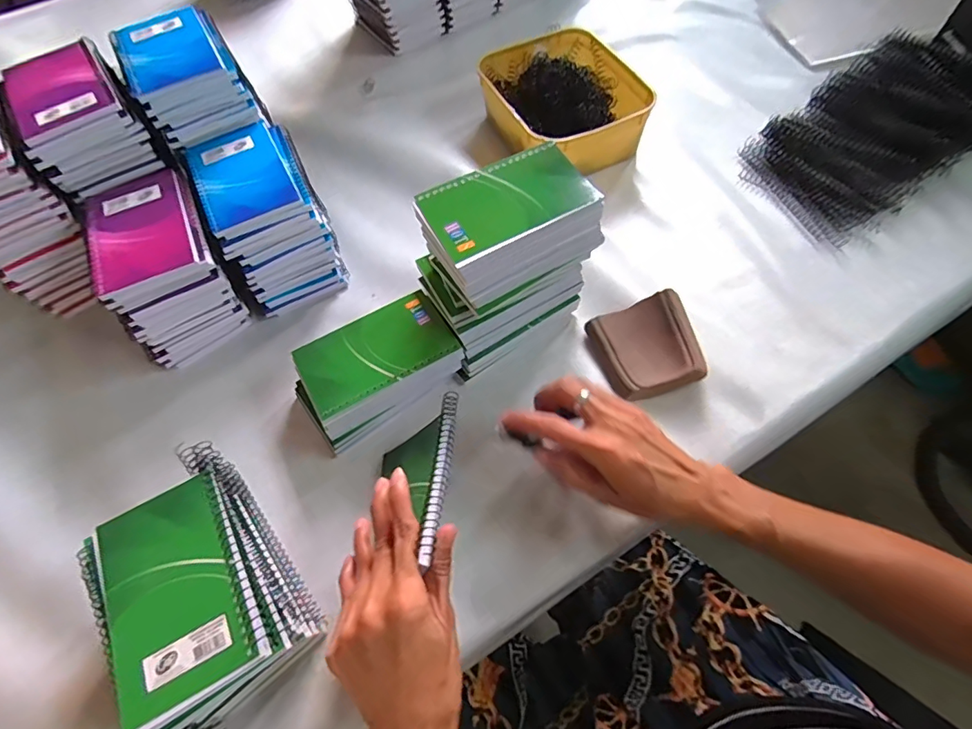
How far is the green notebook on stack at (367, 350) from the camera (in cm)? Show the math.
Endpoints: (307, 394), (447, 326)
Actual span ≈ 13.5 cm
Apparent span = √((447 - 307)² + (394 - 326)²) = 156 px
Focal length ≈ 500 px
Depth = focal length · actual span / apparent span = 500 · 13.5 / 156 = 43.3 cm
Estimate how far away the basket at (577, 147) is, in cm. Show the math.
Endpoints: (483, 101), (655, 101)
Actual span ≈ 21.0 cm
Apparent span = 655 - 483 = 172 px
Depth = focal length · actual span / apparent span = 500 · 21.0 / 172 = 61.0 cm
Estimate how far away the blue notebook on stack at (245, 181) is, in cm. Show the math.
Endpoints: (227, 135), (262, 228)
Actual span ≈ 9.4 cm
Apparent span = √((262 - 227)² + (228 - 135)²) = 99 px
Depth = focal length · actual span / apparent span = 500 · 9.4 / 99 = 47.5 cm
